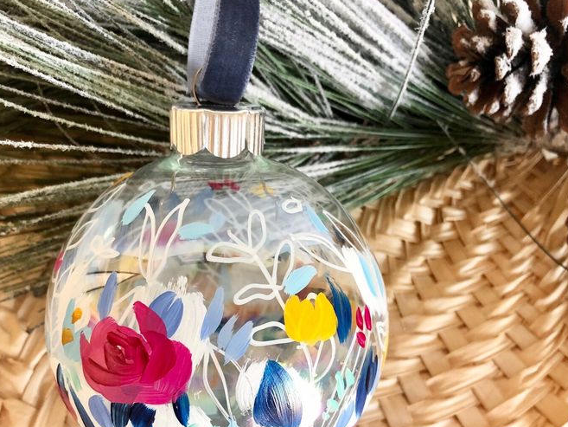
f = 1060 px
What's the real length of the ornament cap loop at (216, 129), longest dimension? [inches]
0.8 inches
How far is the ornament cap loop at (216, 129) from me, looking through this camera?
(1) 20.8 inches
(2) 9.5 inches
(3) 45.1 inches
(2) 9.5 inches
